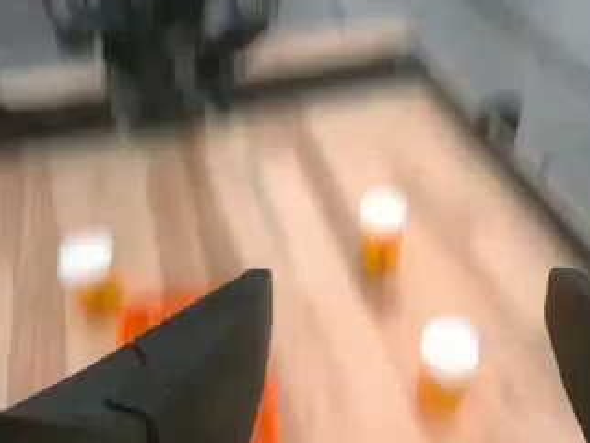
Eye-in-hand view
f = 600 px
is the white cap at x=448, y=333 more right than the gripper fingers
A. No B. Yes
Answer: B
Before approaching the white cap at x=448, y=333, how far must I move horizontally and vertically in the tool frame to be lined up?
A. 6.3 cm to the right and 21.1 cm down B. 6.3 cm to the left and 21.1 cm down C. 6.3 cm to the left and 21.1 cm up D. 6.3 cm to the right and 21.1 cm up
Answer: A
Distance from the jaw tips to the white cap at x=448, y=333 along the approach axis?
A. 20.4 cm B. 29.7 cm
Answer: B
